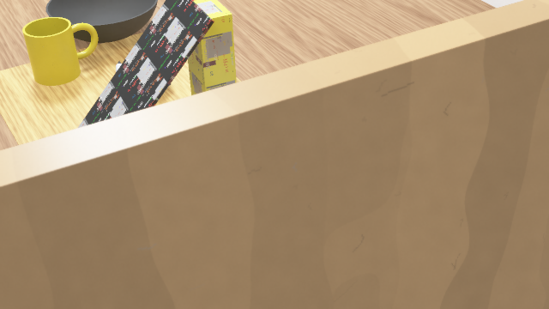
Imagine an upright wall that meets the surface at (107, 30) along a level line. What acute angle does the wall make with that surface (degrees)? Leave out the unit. 25
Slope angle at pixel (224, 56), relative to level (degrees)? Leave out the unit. 90
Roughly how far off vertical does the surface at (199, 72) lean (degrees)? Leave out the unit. 0
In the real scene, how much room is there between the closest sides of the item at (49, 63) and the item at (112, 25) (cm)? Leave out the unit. 1
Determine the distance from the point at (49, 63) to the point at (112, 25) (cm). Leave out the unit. 12
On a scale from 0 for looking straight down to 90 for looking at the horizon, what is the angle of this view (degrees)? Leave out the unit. 55
